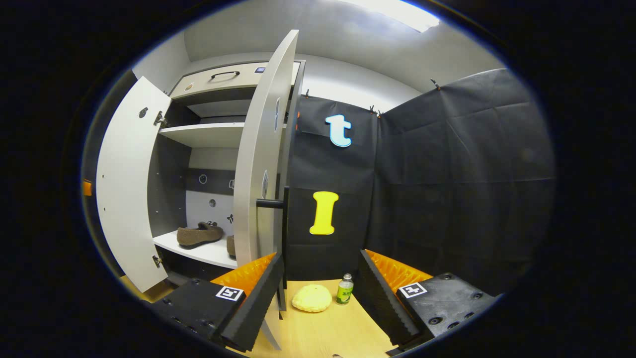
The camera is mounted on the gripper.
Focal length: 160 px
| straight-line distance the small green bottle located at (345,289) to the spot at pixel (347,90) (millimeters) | 1701 |
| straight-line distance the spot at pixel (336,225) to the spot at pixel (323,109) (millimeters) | 990 |
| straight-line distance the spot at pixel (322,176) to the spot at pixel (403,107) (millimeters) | 831 |
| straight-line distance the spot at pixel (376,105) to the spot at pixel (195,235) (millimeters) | 1706 |
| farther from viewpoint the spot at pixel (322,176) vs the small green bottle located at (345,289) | spot at pixel (322,176) |
